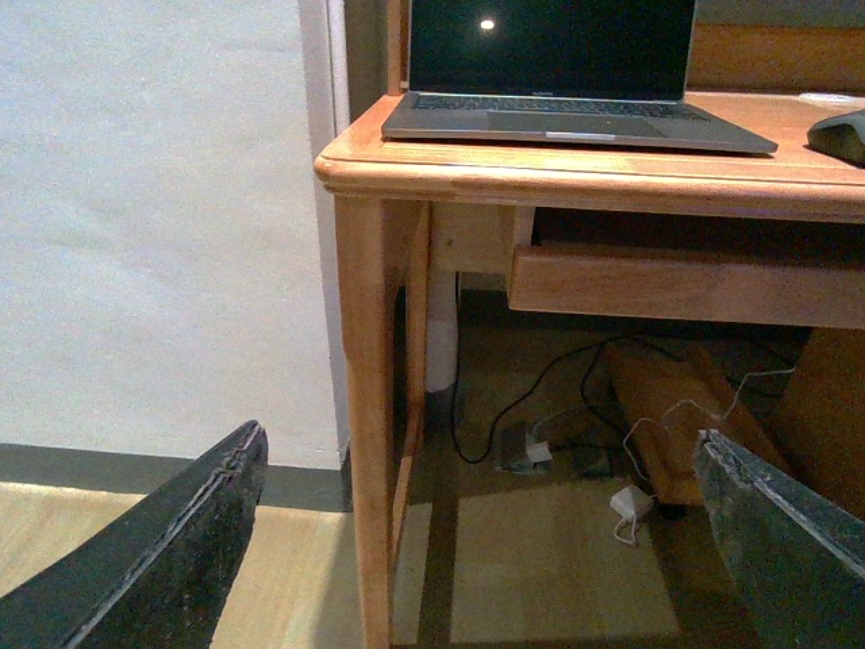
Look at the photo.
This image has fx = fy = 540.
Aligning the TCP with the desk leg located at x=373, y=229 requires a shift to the left.
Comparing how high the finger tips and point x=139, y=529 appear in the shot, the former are higher.
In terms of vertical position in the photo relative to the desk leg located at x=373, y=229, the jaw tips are further down.
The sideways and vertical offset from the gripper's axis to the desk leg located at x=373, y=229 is 5.1cm to the left and 6.3cm down.
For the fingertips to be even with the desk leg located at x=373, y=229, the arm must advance 30.2cm.
